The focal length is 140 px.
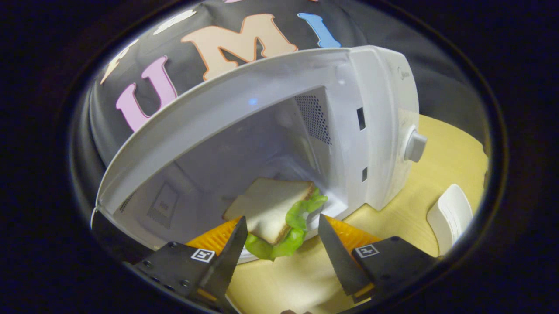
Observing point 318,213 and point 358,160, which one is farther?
point 318,213

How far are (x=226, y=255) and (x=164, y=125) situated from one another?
0.106 meters

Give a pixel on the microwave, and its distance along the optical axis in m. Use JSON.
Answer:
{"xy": [380, 126], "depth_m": 0.099}

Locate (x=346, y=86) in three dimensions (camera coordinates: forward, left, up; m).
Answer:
(0.088, -0.054, 0.069)

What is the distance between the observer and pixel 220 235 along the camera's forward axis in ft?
0.312

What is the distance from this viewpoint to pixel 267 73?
0.070m

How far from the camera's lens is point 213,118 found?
0.076 meters

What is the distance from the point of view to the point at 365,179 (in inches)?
6.07

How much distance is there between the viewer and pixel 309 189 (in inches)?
7.08

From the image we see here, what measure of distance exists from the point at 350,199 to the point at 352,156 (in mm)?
78

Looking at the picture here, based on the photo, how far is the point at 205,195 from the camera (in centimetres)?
30.9

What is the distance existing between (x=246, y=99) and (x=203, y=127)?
0.033m

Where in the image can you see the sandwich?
(274, 213)

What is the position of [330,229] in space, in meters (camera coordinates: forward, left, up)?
(0.105, -0.045, -0.069)

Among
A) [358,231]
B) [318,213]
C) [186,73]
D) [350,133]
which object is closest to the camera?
[358,231]

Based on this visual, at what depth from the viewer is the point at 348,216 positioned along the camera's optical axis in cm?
19.7

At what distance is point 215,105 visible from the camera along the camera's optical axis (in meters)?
0.072

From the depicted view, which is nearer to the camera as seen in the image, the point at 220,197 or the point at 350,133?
the point at 350,133

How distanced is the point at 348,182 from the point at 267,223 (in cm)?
11.3
